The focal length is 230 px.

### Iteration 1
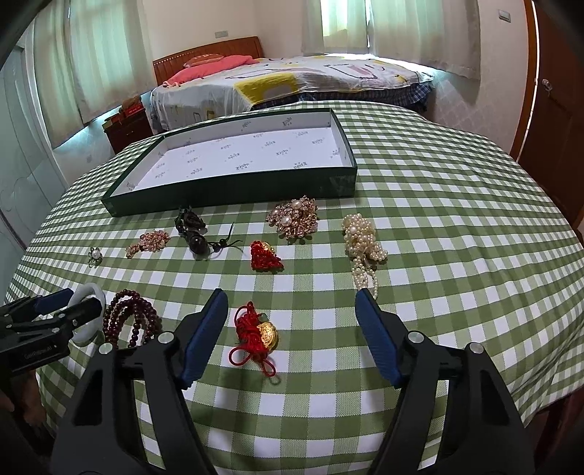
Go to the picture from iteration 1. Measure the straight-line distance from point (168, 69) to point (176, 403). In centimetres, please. In the real scene, point (168, 69) and point (176, 403) are separated by 277.7 cm, point to point.

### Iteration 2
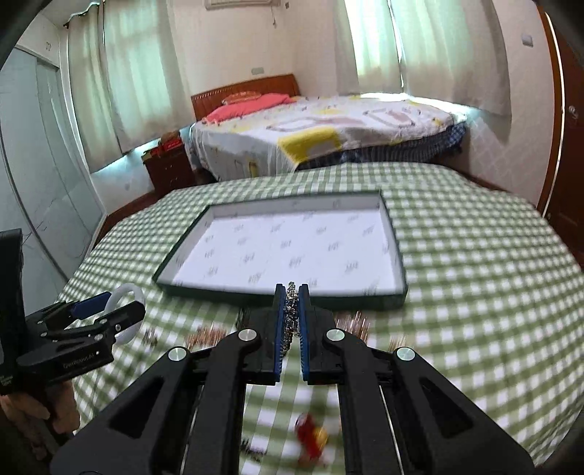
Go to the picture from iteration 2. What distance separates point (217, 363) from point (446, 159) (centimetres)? The real-world distance between point (217, 363) and point (446, 159) is approximately 191.8 cm.
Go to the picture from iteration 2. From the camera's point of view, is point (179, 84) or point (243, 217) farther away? Between point (243, 217) and point (179, 84), the more distant from the lens is point (179, 84).

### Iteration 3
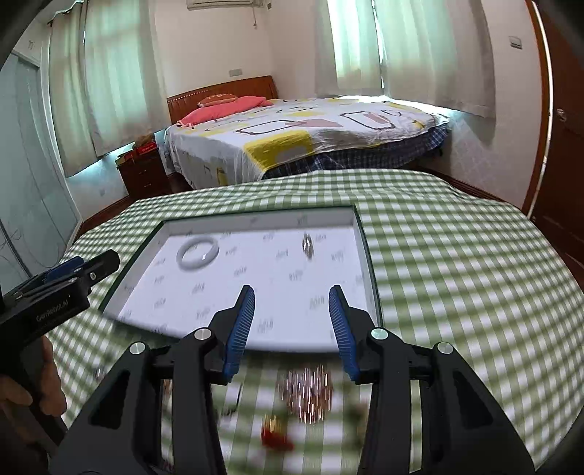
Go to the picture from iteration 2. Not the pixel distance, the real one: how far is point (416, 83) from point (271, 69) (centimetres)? Taking depth into account, point (416, 83) and point (271, 69) are 191.4 cm apart.
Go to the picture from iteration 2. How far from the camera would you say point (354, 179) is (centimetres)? The distance between the lens and point (354, 179) is 51.8 cm.
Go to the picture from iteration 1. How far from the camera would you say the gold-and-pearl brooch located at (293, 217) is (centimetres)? The camera depth at the gold-and-pearl brooch located at (293, 217) is 19.2 cm.
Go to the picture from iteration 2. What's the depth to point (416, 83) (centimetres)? The range from the camera to point (416, 83) is 121.0 cm.
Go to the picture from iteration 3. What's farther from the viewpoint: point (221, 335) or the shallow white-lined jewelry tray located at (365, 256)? Ranking point (221, 335) and the shallow white-lined jewelry tray located at (365, 256) by depth, the farther comes out as the shallow white-lined jewelry tray located at (365, 256).
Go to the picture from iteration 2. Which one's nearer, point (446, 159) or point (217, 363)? Between point (446, 159) and point (217, 363), the lens is nearest to point (217, 363).
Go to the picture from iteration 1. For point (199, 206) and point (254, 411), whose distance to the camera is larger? Comparing point (254, 411) and point (199, 206), the more distant object is point (199, 206).
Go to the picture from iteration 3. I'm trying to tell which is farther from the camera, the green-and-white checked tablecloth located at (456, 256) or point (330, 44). Checking the green-and-white checked tablecloth located at (456, 256) against point (330, 44), the farther from the camera turns out to be point (330, 44).
